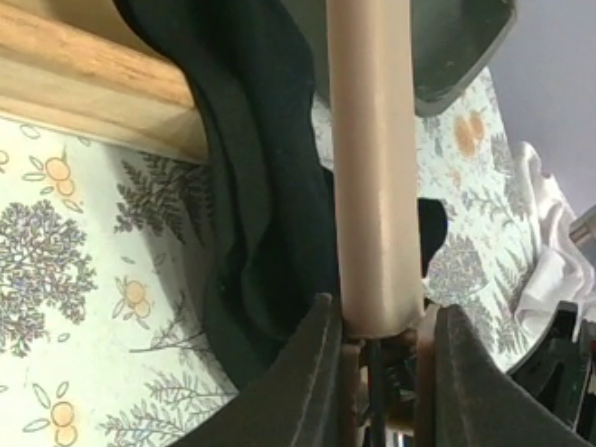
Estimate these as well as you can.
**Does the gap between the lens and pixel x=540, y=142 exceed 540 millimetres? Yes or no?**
yes

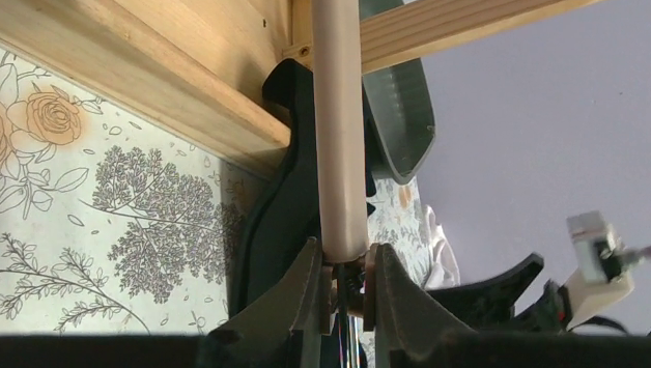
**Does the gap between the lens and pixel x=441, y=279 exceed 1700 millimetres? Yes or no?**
no

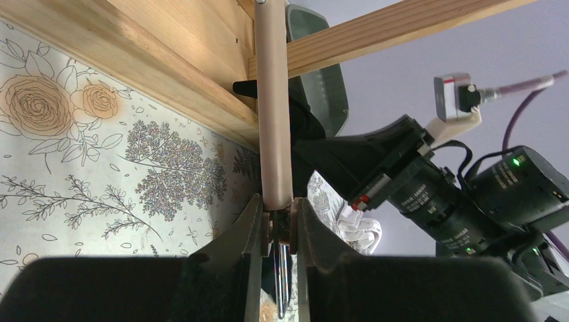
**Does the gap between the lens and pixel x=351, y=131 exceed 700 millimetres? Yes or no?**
yes

